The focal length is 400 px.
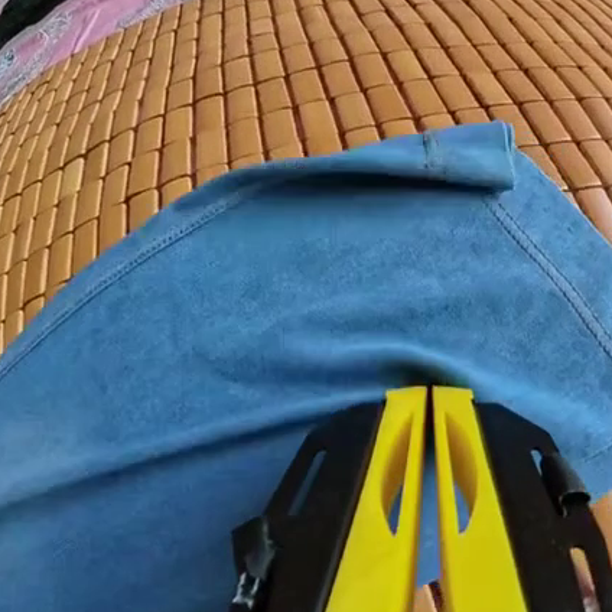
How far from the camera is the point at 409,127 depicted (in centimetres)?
24.1

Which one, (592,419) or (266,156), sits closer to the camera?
(592,419)

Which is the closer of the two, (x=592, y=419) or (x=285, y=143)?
(x=592, y=419)

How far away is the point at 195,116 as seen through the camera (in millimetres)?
294

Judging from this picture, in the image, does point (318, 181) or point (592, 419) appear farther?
point (318, 181)

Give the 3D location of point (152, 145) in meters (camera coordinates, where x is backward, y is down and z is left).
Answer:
(-0.291, -0.118, 0.116)

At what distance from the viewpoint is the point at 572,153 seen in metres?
0.21

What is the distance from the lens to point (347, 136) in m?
0.25

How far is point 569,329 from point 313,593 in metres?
0.16

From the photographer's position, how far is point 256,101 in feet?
0.94

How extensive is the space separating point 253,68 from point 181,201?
148 millimetres

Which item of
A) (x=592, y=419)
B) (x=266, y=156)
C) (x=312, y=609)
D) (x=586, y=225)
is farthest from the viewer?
(x=266, y=156)

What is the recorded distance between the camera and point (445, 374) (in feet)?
0.52

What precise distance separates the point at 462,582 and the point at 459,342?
12.3 centimetres

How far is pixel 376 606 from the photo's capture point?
5.4 centimetres

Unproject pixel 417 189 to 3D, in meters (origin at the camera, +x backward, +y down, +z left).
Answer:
(-0.202, -0.061, -0.054)

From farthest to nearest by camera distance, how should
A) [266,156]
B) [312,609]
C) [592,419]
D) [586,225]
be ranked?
[266,156] → [586,225] → [592,419] → [312,609]

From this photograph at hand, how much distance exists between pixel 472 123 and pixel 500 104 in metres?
0.03

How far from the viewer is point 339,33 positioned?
12.13 inches

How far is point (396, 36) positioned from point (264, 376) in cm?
28.3

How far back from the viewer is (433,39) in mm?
283

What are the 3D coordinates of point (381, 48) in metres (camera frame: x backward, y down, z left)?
(-0.287, -0.202, -0.045)

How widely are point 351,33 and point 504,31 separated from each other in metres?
0.12
